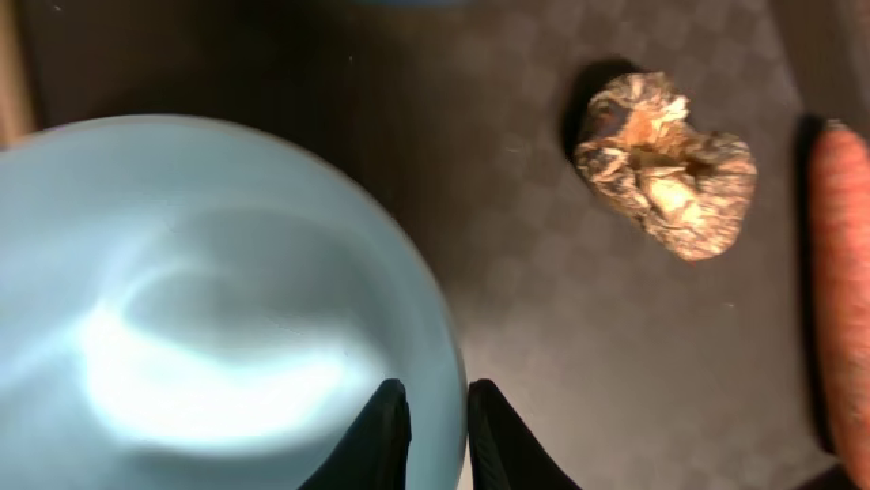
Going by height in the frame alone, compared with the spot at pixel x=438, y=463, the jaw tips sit higher.
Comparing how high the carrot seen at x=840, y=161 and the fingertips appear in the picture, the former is higher.
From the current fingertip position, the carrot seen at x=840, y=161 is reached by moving 14 centimetres to the right, 3 centimetres up and 8 centimetres forward.
